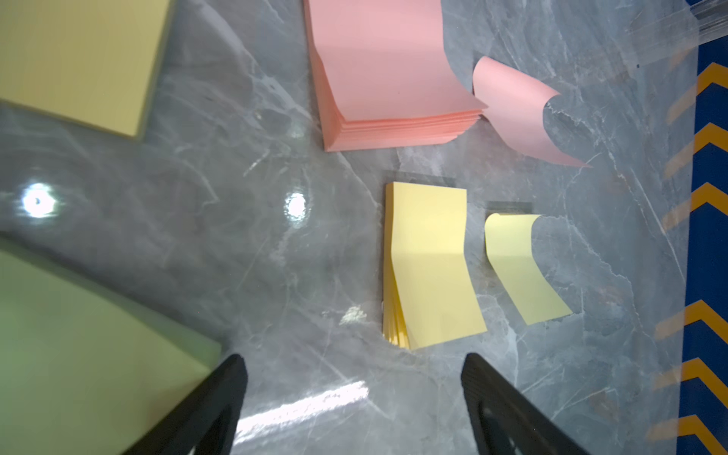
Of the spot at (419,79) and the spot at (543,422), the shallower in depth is the spot at (543,422).
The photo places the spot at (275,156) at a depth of 4.4 inches.
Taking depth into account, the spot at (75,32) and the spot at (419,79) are 5.1 inches apart.
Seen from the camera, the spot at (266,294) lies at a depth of 4.4 inches.
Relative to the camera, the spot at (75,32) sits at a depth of 3.0 inches.
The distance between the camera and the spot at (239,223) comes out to 4.2 inches.
